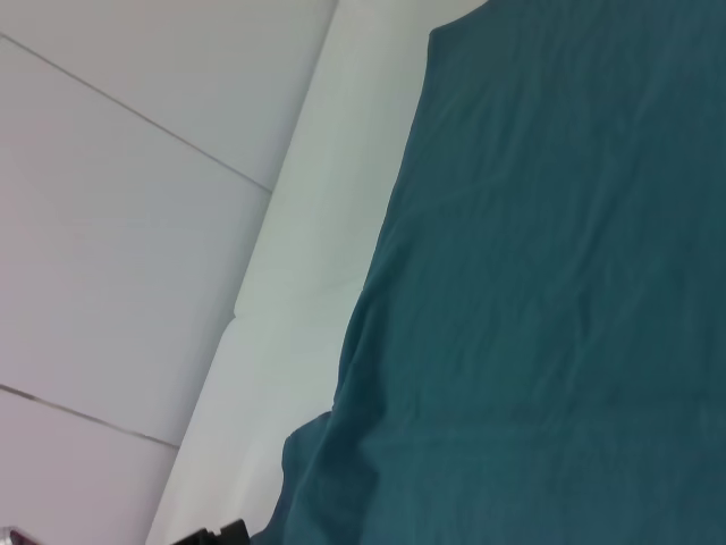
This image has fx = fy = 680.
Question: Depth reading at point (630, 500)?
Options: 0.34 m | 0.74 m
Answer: 0.34 m

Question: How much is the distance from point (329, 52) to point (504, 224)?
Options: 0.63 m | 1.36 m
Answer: 0.63 m

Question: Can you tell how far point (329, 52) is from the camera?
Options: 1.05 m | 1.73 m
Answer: 1.05 m

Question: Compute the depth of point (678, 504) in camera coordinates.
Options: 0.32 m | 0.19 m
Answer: 0.32 m

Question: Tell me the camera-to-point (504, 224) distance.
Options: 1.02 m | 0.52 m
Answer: 0.52 m

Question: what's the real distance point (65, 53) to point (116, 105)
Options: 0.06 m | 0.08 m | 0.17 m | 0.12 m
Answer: 0.08 m

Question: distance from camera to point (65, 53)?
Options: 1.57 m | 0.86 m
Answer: 0.86 m

